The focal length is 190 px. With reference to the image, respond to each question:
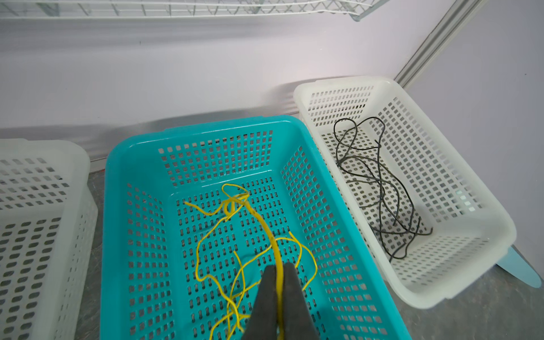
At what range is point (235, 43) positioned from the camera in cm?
29.1

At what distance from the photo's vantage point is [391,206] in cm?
38.5

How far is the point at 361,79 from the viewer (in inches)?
15.88

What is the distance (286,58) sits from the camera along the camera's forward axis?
13.87 inches

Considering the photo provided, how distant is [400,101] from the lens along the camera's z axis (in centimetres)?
40.8

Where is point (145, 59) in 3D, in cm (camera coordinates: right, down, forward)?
(-17.2, -13.4, 25.3)

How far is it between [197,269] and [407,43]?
0.641m

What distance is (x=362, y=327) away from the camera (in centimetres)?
23.9

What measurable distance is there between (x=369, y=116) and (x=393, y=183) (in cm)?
16.0

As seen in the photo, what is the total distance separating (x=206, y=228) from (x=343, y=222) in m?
0.203

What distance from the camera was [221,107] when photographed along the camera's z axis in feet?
1.217

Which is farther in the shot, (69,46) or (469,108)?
(469,108)

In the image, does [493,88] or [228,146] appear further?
[493,88]

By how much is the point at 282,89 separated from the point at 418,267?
37.2 centimetres

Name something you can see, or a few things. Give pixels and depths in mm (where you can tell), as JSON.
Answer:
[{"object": "yellow cable", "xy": [266, 232]}, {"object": "teal basket", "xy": [132, 153], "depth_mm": 235}]

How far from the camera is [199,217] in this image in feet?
1.005

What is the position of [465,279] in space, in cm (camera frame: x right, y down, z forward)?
(23.4, 12.9, 23.5)
